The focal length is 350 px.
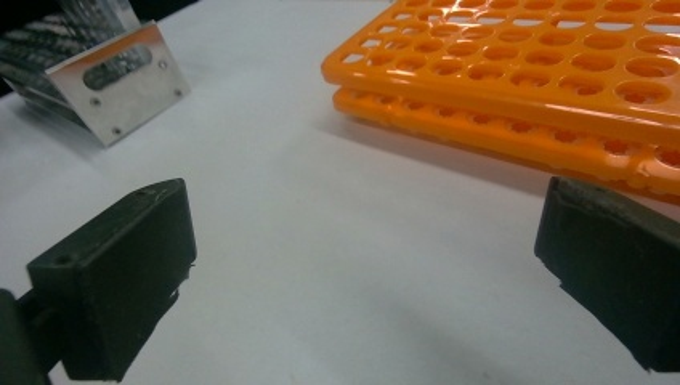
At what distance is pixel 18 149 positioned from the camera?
0.357 m

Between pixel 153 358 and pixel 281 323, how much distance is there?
0.064m

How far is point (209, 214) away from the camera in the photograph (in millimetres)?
229

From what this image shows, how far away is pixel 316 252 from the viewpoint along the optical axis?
0.616 feet

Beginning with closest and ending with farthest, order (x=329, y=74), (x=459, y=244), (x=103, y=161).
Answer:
(x=459, y=244) < (x=329, y=74) < (x=103, y=161)

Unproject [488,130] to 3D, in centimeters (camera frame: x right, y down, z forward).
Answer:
(8.3, -3.4, 19.3)

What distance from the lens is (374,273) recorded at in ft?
0.561

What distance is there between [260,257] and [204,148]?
134 mm

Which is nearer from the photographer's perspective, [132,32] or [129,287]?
[129,287]

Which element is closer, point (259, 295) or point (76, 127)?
point (259, 295)

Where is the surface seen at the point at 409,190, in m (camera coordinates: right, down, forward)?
(0.041, -0.001, 0.204)

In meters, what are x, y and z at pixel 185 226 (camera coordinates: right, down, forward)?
(-0.037, 0.008, 0.084)

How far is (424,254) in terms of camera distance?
0.565ft

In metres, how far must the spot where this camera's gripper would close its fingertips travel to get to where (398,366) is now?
0.070

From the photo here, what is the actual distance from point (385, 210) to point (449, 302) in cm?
6.3

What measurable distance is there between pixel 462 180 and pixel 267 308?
0.127 metres

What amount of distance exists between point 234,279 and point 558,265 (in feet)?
0.510

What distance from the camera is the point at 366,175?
0.221 m

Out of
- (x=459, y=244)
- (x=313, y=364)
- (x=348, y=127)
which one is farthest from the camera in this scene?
(x=348, y=127)

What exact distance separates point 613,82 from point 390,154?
119 mm

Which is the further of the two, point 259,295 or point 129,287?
point 259,295

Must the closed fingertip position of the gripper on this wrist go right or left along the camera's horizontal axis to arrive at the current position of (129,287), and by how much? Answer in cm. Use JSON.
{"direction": "left", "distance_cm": 4.8}

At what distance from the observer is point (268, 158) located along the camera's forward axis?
0.847 feet

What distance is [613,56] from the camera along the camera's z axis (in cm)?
16.9

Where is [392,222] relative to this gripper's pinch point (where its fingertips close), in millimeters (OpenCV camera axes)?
(20, 10, 78)

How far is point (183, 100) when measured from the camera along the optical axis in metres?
0.358

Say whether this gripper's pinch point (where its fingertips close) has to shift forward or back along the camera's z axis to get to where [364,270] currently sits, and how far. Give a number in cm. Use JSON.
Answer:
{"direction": "forward", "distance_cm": 6.1}
